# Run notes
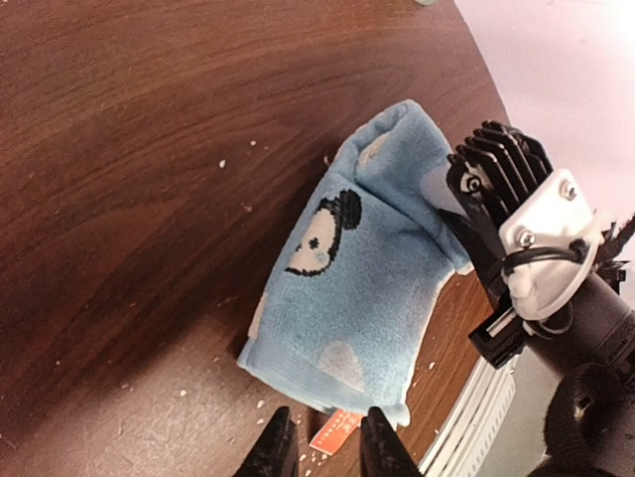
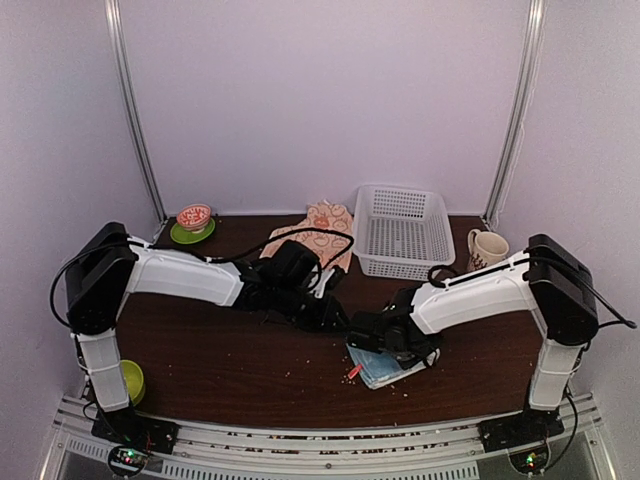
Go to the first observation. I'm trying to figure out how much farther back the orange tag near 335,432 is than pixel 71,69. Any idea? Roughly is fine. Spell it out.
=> seven centimetres
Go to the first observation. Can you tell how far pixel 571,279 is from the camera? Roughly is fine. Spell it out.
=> ten centimetres
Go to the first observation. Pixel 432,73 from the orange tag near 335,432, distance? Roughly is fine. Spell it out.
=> thirty-two centimetres
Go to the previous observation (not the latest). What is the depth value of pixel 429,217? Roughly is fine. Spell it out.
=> twenty-one centimetres
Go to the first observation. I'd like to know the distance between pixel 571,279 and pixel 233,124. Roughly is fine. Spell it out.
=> seventeen centimetres
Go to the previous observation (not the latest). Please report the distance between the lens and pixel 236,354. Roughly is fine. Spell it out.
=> fifteen centimetres
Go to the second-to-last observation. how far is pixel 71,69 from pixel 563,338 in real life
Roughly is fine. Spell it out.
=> twenty-six centimetres
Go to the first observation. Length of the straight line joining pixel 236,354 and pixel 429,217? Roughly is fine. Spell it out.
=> fourteen centimetres
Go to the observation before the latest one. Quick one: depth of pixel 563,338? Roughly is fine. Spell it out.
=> thirteen centimetres
